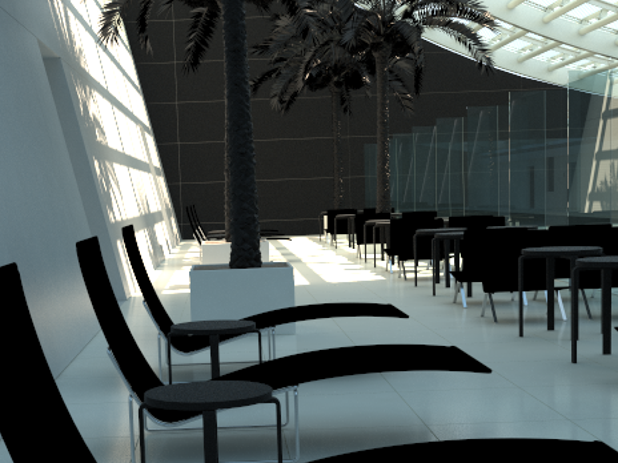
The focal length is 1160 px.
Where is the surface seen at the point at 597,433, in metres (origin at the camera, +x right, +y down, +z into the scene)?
(1.56, 1.10, 6.32)

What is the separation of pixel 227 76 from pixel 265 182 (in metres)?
24.6

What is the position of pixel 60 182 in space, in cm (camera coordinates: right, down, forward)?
(-257, -50, 1197)

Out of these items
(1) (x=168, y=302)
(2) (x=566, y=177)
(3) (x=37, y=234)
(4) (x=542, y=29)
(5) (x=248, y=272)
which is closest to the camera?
(3) (x=37, y=234)

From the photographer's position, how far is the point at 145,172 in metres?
26.9

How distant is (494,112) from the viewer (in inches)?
778

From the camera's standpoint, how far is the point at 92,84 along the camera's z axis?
19.0 m

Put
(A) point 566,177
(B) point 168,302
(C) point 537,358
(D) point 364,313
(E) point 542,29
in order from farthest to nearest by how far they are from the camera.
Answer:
1. (E) point 542,29
2. (A) point 566,177
3. (B) point 168,302
4. (C) point 537,358
5. (D) point 364,313

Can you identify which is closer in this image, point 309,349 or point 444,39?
point 309,349

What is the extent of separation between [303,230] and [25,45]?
2444 centimetres

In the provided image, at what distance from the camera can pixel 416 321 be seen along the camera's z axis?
1191 centimetres

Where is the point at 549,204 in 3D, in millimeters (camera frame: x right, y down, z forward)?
(3380, -360, 16784)

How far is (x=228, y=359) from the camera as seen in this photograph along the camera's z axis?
9.51m

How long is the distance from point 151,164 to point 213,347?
24.2 metres

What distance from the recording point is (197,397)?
15.8 ft

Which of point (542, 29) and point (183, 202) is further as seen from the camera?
point (183, 202)

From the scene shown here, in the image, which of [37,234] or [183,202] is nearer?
[37,234]

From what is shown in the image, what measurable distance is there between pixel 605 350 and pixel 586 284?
2971 millimetres

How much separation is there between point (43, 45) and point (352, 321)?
203 inches

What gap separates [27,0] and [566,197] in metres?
7.47

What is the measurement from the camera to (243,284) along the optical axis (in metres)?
11.1

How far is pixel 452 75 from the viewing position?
36565 mm

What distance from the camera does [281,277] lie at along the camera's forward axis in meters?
11.1
